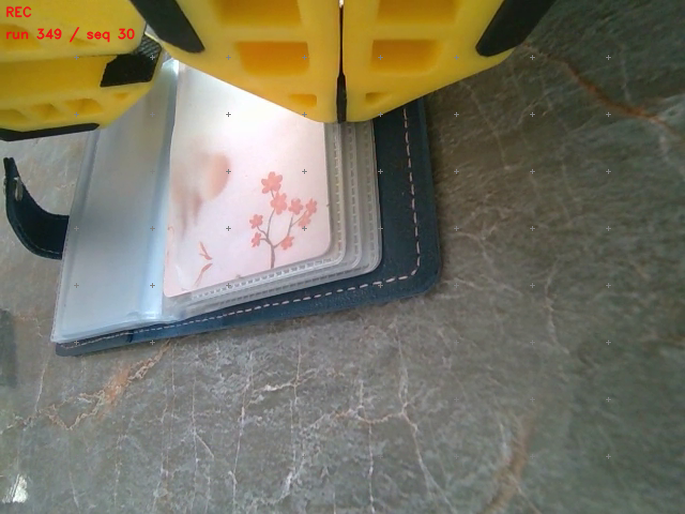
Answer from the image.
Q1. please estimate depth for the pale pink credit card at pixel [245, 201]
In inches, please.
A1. ~4.0 inches.

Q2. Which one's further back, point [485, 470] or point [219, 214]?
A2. Point [219, 214].

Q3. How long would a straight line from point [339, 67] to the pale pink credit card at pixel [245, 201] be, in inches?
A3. ~1.7 inches.

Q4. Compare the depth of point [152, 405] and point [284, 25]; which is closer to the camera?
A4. Point [284, 25].

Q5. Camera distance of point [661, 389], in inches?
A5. ~2.1 inches.

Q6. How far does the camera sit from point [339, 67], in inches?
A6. ~2.7 inches.

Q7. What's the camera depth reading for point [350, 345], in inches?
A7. ~3.3 inches.

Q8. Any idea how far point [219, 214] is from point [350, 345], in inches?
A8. ~1.9 inches.

